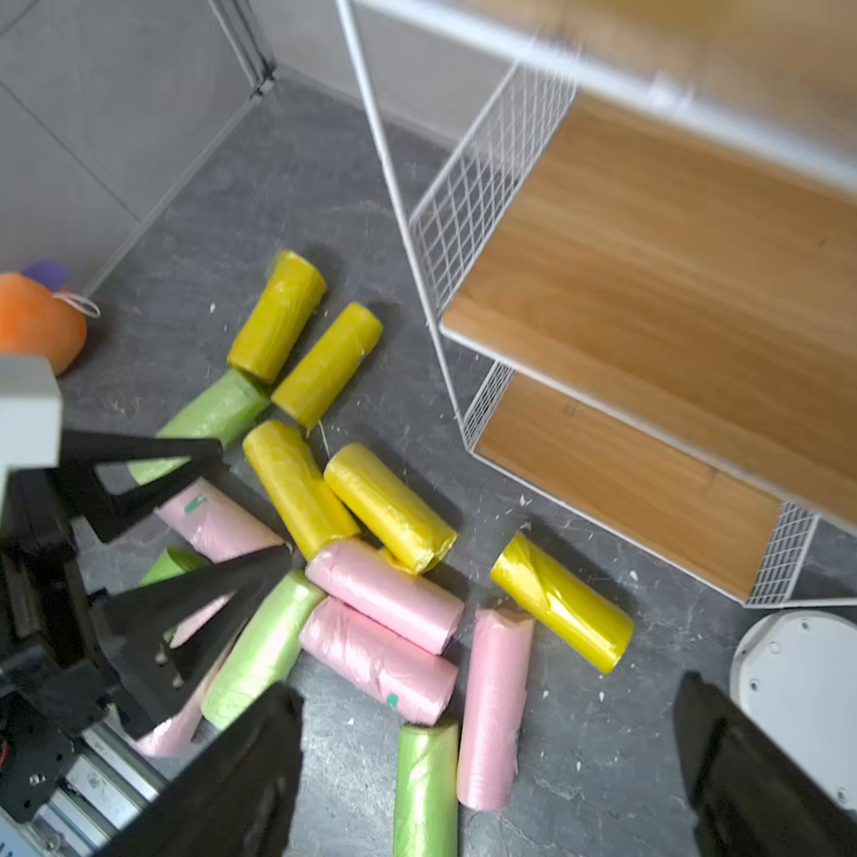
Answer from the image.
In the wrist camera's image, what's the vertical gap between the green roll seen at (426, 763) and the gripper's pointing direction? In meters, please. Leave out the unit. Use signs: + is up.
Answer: -0.312
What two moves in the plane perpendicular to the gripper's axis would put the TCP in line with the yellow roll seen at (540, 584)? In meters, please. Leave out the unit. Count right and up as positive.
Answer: +0.034, -0.210
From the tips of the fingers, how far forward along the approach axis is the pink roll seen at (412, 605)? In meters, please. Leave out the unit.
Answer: 0.250
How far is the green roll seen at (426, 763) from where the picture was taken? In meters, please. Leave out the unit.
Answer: 0.389
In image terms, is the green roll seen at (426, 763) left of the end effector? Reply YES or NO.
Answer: YES
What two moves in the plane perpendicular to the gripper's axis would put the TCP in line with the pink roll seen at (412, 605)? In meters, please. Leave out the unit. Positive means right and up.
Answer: -0.079, -0.229
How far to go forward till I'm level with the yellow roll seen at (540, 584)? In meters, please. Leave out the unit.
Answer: 0.254
